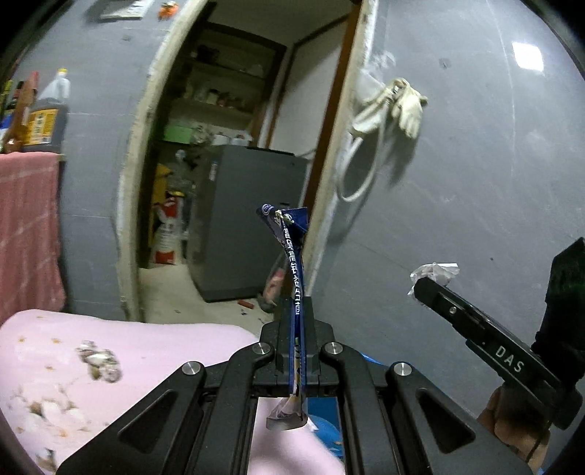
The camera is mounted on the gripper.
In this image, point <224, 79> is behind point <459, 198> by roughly 942 mm.
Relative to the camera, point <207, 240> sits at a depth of 1044 mm.
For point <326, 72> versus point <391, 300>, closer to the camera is point <391, 300>.
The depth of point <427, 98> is 580 mm.
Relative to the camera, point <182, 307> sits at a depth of 1073 mm.
